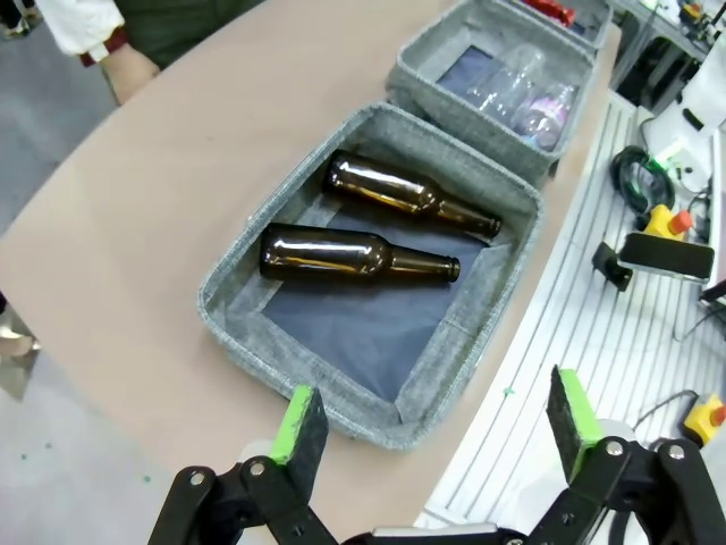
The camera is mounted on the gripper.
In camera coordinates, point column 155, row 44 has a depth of 591mm.
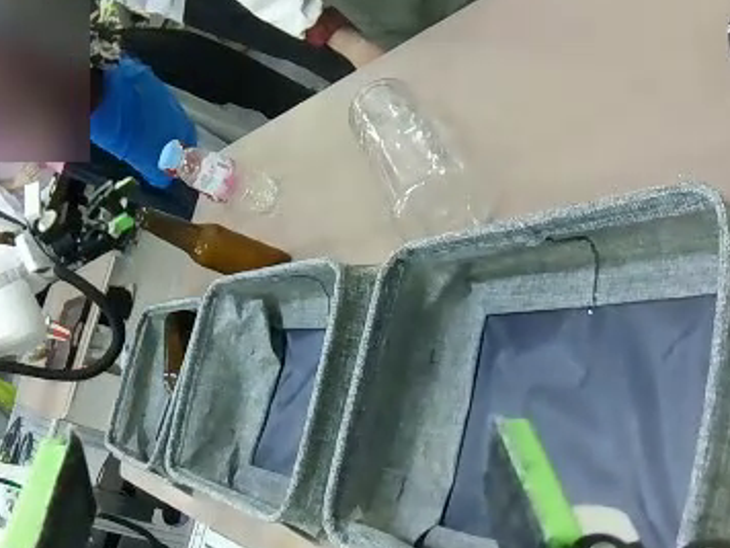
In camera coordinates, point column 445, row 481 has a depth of 533mm.
